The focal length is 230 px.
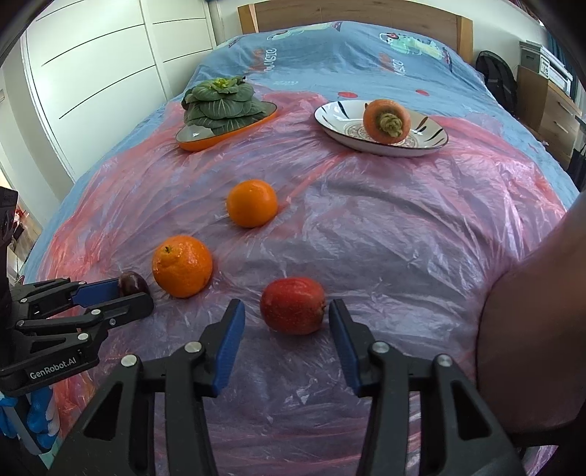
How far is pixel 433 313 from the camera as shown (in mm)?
114

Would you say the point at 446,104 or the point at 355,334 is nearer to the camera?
the point at 355,334

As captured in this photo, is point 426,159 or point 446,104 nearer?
point 426,159

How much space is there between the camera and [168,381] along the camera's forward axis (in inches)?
2.18

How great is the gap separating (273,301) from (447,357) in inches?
3.45

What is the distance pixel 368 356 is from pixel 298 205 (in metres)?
0.134

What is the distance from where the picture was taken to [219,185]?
214 mm

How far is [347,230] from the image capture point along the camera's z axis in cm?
15.5

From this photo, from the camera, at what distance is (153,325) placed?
0.135 metres

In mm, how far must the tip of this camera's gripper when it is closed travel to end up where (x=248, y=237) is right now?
66

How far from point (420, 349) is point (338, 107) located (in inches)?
13.95

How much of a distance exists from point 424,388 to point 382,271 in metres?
0.084

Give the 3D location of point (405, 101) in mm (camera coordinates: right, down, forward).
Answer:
(247, -299, 350)

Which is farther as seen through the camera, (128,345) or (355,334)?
(128,345)

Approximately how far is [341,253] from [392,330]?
0.059m

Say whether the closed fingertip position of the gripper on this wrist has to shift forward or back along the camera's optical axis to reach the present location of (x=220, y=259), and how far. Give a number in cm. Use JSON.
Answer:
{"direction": "forward", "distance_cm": 3.3}

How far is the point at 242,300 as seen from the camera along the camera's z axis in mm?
141

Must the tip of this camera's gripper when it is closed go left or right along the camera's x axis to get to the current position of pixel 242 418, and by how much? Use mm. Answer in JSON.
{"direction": "left", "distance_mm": 25}

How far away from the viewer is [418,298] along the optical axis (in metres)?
0.121

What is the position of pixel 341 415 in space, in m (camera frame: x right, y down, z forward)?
(0.029, 0.089, 0.091)

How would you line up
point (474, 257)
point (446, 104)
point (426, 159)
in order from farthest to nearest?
point (446, 104) → point (426, 159) → point (474, 257)

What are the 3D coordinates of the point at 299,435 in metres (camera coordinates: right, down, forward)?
(0.007, 0.100, 0.087)

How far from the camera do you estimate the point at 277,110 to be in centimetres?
30.4

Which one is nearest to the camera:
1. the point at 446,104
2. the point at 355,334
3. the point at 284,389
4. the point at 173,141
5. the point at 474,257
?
the point at 355,334

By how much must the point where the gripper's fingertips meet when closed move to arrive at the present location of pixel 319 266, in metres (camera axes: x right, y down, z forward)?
(0.020, -0.023, 0.014)

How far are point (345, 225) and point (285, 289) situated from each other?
71 millimetres

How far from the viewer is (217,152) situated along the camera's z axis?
9.90 inches
